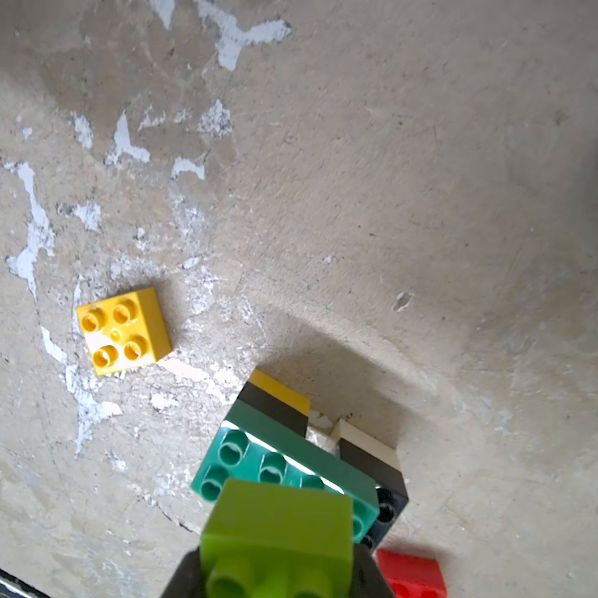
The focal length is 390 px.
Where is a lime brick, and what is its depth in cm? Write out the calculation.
Pixel: (276, 538)
Endpoints: (204, 579), (349, 591)
Apparent size = sqrt((349 - 204)**2 + (591 - 579)**2) = 145 px
Physical size ~ 2.9 cm
Depth = focal length * physical size / apparent size = 390 * 2.9 / 145 = 7.8 cm
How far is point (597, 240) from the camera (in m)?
0.161
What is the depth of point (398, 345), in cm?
18.3
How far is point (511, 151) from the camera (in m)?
0.159
